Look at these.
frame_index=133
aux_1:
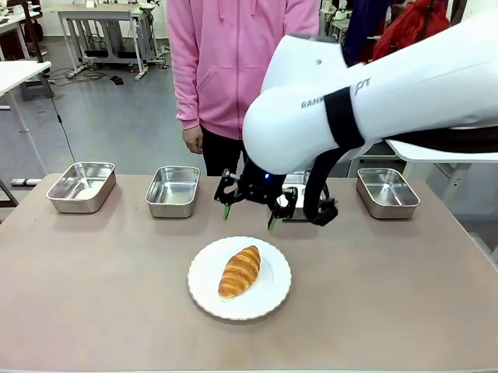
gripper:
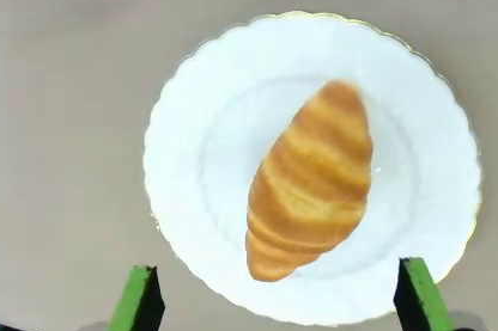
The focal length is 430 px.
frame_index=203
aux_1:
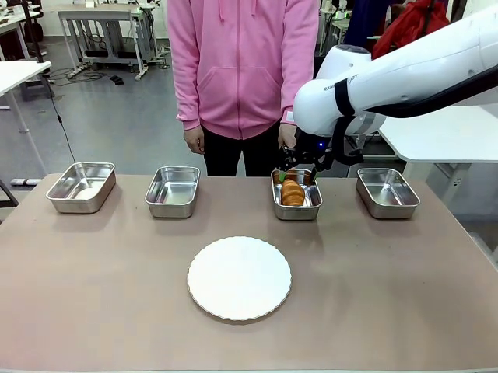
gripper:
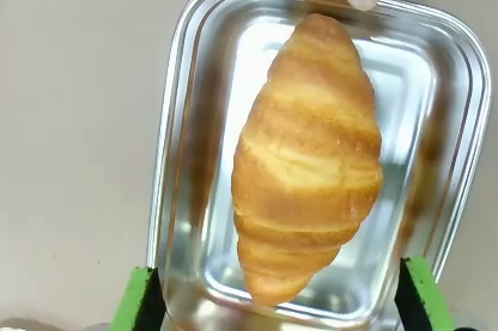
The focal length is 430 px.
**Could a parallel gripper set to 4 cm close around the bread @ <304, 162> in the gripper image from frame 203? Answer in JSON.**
{"estimate": false}

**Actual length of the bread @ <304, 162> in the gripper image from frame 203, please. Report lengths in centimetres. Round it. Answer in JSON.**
{"estimate_cm": 12}

